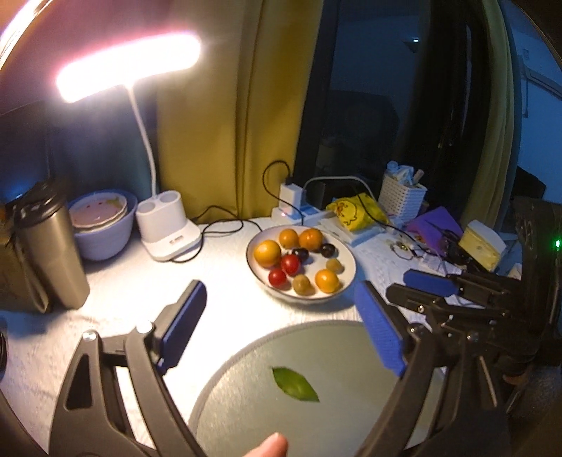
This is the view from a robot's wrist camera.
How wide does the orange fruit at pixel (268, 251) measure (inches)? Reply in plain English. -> I'd estimate 1.6 inches.
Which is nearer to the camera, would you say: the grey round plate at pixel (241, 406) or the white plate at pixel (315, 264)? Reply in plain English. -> The grey round plate is closer to the camera.
